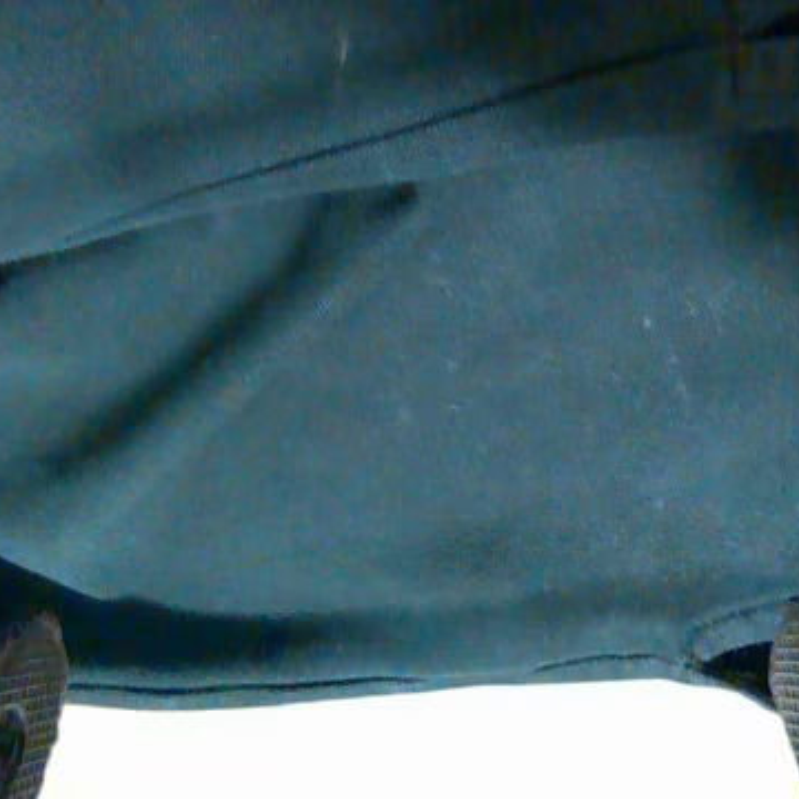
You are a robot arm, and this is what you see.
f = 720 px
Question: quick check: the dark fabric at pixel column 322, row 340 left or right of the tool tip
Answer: left

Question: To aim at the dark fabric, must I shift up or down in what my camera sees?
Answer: up

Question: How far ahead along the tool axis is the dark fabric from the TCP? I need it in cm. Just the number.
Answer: 7.4

